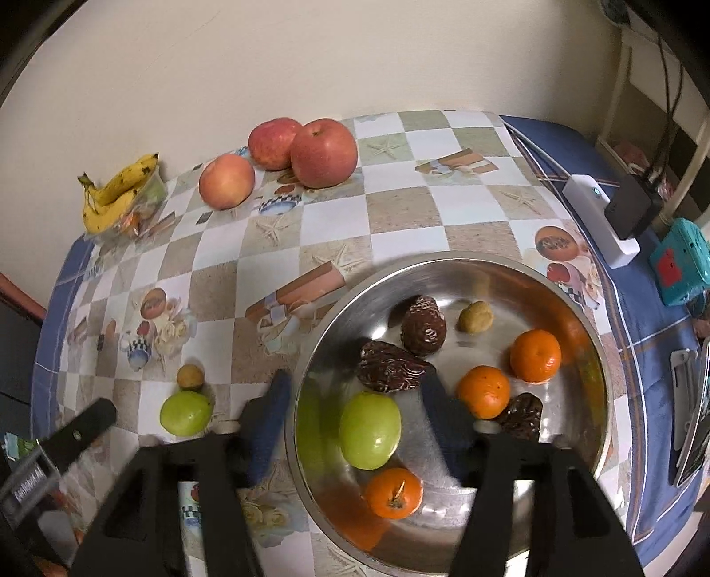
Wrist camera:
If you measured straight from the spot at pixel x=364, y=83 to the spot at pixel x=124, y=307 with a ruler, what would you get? 0.464 metres
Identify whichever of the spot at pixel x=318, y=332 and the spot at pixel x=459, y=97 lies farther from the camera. The spot at pixel x=459, y=97
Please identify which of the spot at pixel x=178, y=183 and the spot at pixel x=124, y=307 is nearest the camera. The spot at pixel x=124, y=307
